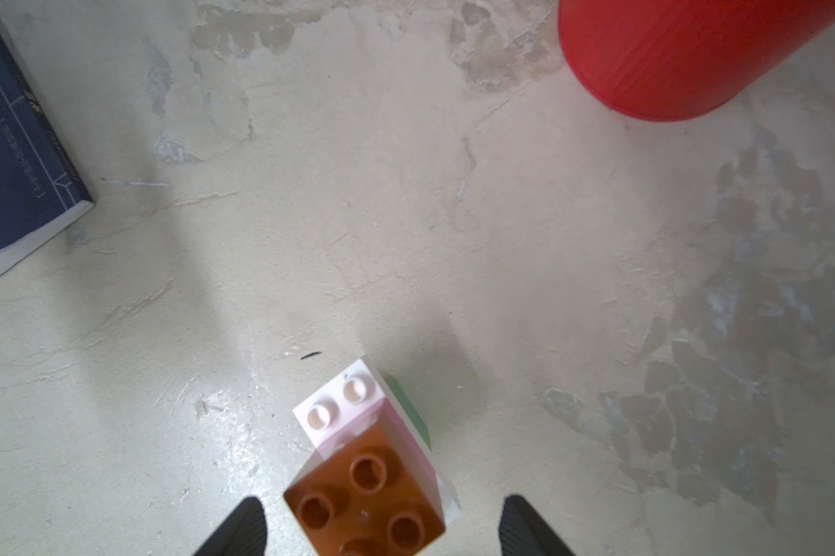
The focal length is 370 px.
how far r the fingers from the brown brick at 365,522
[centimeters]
0.5 cm.

